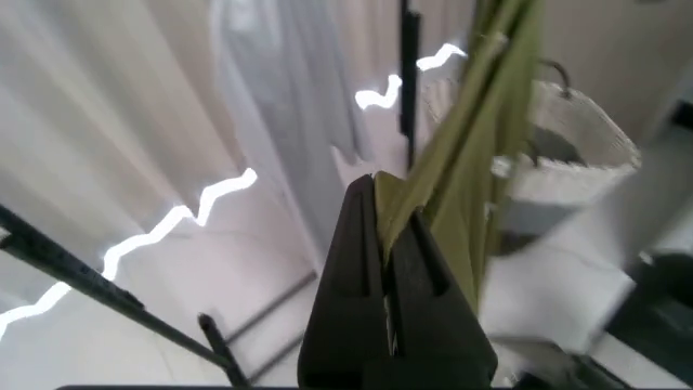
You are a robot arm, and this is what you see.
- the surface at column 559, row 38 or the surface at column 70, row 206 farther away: the surface at column 559, row 38
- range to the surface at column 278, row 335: 1048 millimetres
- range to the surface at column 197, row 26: 1022 millimetres
